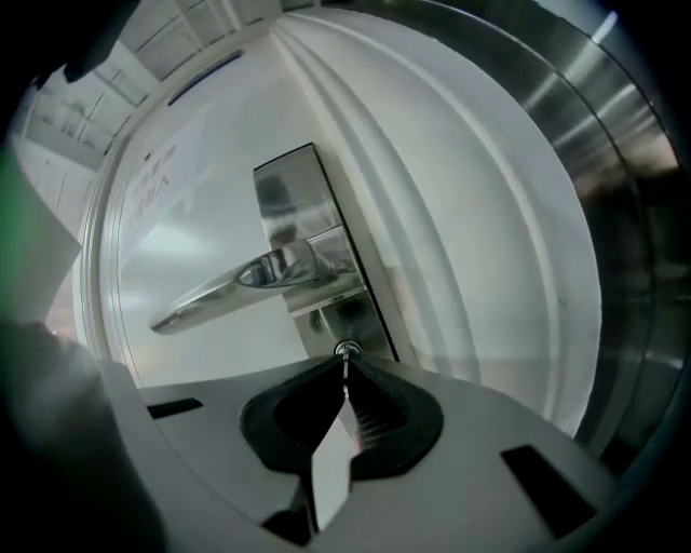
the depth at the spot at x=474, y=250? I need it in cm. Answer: It's about 8.6 cm away.
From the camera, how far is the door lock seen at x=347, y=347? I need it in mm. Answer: I'd say 119 mm.
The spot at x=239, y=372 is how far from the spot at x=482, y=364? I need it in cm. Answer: Roughly 21.7 cm in a straight line.
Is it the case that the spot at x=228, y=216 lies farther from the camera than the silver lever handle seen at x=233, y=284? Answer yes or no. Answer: yes
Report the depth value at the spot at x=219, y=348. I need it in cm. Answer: 13.9 cm.
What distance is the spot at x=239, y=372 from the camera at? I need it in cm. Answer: I'd estimate 13.6 cm.
